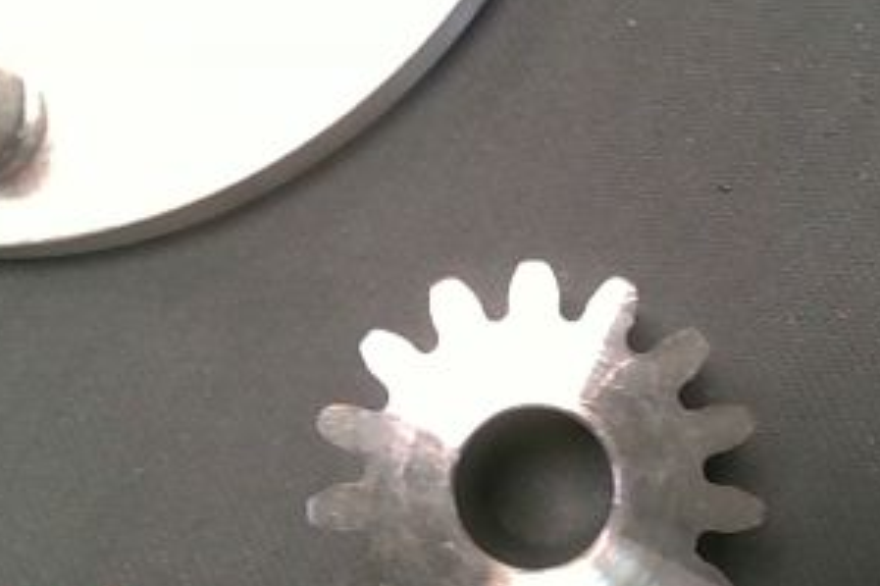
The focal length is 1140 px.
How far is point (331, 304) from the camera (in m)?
0.128
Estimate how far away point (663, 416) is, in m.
0.105
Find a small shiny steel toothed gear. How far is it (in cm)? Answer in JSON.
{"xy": [540, 357], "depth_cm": 10.5}
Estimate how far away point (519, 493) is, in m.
0.126
